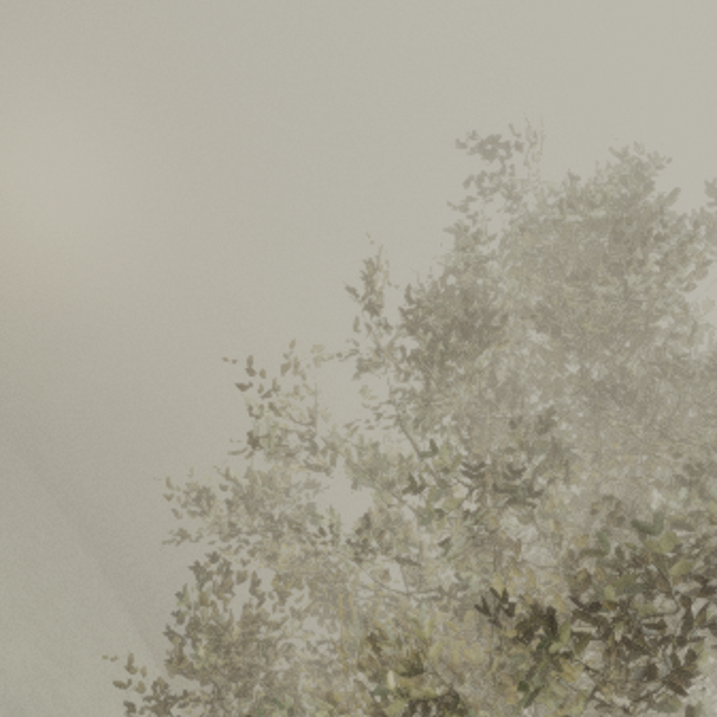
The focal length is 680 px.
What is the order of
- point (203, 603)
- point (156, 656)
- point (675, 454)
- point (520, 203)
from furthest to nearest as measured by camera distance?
point (156, 656), point (520, 203), point (203, 603), point (675, 454)

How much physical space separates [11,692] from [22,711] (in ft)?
2.88

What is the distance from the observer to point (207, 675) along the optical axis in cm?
1004

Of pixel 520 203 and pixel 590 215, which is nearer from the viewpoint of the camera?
pixel 590 215

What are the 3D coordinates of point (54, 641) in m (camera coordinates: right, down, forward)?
(-12.97, 12.16, 28.04)

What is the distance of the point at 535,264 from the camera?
9.86m

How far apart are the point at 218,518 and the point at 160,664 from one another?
3088cm

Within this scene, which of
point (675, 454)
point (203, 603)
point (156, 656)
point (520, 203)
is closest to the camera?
point (675, 454)

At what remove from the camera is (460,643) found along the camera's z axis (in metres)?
7.89

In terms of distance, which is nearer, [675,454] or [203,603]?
[675,454]

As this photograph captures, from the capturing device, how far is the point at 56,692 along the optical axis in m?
23.3

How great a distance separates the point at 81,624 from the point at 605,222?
33.8 meters

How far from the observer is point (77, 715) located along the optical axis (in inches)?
908

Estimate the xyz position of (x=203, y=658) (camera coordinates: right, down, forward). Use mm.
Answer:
(-2291, 4455, 9660)
